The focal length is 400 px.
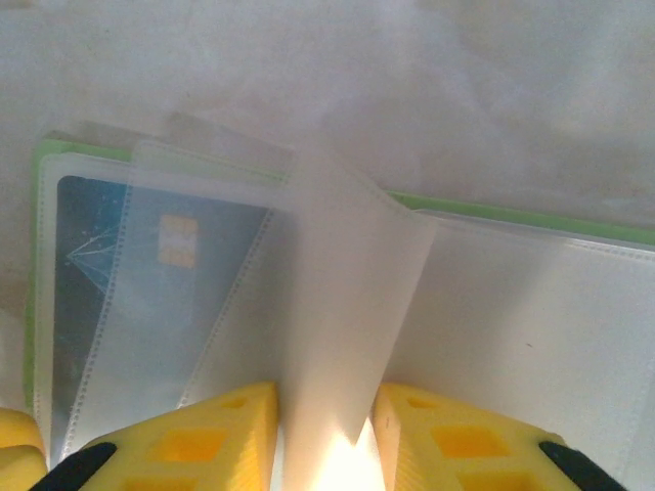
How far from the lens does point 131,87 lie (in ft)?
0.297

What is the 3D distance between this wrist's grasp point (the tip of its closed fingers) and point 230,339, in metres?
0.027

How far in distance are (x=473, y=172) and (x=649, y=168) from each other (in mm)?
33

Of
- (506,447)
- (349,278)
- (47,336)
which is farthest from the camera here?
(47,336)

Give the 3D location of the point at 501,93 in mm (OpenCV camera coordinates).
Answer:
(35, -31, 79)

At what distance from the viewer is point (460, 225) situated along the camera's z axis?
85 mm

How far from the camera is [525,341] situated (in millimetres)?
86

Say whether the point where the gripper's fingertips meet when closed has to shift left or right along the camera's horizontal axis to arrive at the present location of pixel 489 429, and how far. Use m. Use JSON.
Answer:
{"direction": "right", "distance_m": 0.027}

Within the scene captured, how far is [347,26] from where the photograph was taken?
0.081 meters

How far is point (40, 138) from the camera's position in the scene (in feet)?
0.315

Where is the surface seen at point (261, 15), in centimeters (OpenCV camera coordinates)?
(-1.4, -4.9, 8.4)

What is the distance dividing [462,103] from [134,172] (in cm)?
7.4

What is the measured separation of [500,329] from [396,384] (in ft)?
0.084

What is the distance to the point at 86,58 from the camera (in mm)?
91

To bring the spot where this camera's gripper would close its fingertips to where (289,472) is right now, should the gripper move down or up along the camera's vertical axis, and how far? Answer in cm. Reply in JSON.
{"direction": "down", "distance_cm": 1.8}

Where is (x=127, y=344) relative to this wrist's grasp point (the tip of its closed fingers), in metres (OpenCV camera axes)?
(-0.051, -0.012, 0.007)

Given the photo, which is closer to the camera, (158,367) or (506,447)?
(506,447)

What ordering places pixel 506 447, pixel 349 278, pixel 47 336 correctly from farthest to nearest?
pixel 47 336 > pixel 349 278 > pixel 506 447

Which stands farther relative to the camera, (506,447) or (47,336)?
(47,336)

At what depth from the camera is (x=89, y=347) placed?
10.4 centimetres

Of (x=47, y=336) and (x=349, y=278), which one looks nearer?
(x=349, y=278)

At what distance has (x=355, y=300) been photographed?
8.4 cm

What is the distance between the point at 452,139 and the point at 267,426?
6.9cm

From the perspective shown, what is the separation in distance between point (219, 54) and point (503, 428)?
0.092m

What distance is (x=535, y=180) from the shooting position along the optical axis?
0.081 m

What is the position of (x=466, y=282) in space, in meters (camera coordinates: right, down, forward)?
(0.030, 0.007, 0.086)

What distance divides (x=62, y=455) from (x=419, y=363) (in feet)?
0.331
